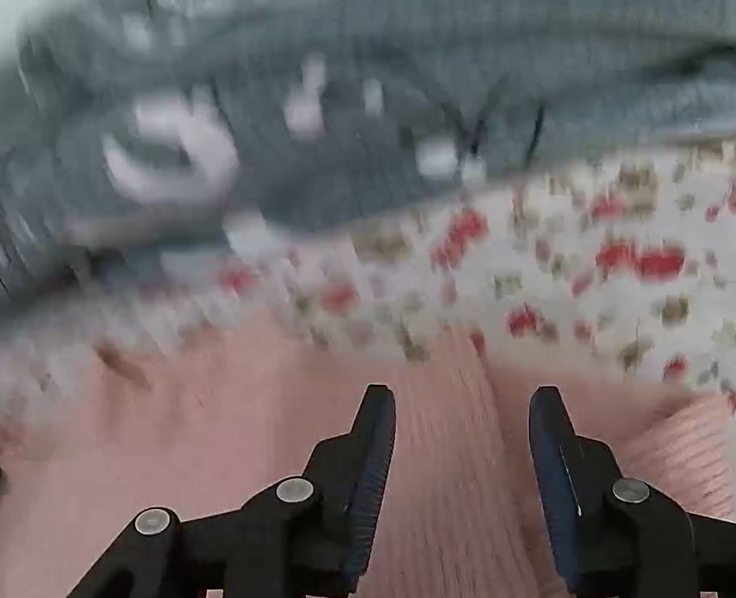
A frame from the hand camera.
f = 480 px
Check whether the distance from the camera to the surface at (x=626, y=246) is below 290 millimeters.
yes
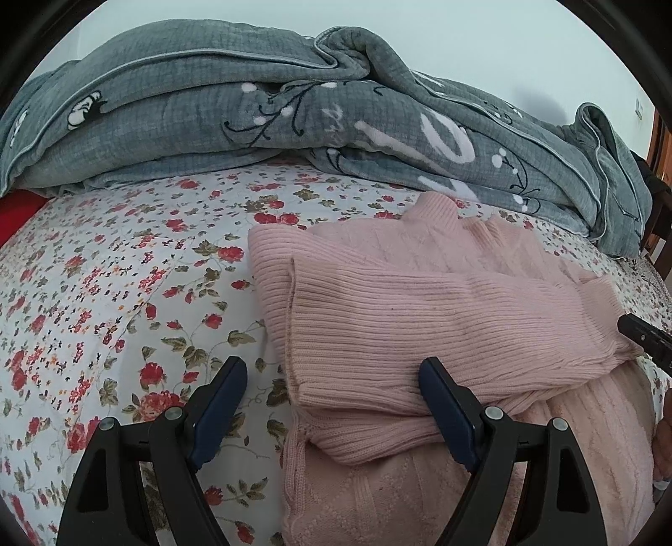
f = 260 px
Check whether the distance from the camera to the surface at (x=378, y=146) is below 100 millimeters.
no
